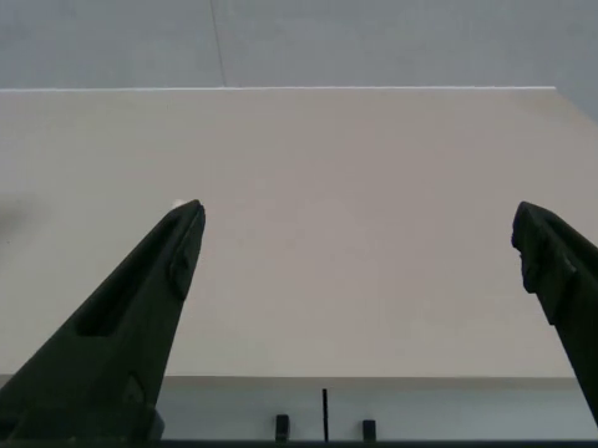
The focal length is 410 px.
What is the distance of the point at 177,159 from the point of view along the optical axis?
538 mm

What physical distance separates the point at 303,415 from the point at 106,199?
0.32m

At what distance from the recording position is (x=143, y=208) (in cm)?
45.5

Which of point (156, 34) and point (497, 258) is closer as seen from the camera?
point (497, 258)

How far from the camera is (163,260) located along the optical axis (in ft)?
0.32

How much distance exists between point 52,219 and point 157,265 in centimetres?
42.0

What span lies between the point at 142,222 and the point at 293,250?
0.543 feet

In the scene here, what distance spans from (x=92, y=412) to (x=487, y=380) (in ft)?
1.03

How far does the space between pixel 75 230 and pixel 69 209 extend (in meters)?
0.04

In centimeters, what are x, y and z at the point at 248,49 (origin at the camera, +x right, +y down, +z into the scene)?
(-9.1, -31.7, 74.0)

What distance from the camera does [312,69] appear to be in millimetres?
761

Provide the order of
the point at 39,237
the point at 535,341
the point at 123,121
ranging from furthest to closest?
the point at 123,121, the point at 39,237, the point at 535,341

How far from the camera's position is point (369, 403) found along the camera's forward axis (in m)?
0.33

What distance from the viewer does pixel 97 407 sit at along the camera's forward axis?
0.216 feet

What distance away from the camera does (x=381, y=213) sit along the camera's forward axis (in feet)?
1.42

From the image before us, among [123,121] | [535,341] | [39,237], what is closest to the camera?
[535,341]

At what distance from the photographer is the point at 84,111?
67.7 cm

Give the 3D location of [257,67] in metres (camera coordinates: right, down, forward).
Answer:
(-0.077, -0.292, 0.763)

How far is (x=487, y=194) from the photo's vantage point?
17.79 inches

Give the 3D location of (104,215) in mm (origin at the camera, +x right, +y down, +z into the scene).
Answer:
(-206, -9, 448)

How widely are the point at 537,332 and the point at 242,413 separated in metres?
0.26

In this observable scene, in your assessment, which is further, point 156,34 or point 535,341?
point 156,34

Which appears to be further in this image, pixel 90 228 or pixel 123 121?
pixel 123 121
